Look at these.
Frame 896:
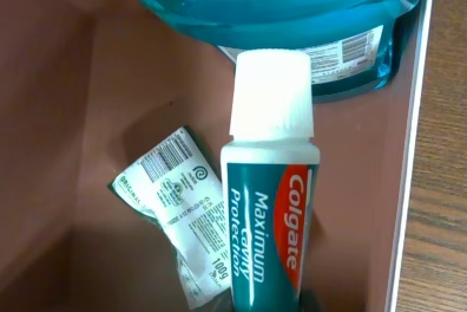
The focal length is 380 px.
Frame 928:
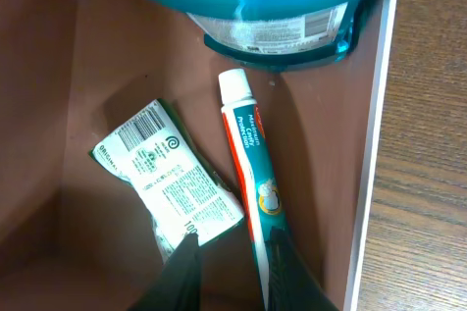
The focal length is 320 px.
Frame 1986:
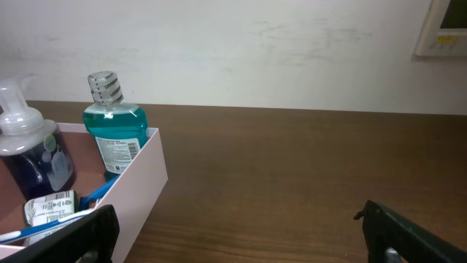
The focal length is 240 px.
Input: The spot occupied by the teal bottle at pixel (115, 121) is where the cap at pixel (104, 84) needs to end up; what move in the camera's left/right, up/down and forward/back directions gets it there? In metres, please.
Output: right: 0.006 m, down: 0.041 m, forward: 0.014 m
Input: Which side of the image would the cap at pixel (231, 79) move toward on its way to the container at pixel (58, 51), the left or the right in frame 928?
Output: left
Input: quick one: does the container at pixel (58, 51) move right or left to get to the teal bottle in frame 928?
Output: right
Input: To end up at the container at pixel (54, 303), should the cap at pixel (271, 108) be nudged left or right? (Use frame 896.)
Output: left
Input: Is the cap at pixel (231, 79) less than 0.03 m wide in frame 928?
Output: yep
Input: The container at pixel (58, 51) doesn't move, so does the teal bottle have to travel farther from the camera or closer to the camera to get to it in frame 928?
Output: farther
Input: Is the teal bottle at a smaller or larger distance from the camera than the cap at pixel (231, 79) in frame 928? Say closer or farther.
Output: closer
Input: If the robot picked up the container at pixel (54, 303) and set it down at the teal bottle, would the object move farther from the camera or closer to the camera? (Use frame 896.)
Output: closer
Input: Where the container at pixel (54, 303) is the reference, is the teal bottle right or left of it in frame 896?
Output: right
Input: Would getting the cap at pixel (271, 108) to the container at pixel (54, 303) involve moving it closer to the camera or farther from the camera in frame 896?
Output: farther
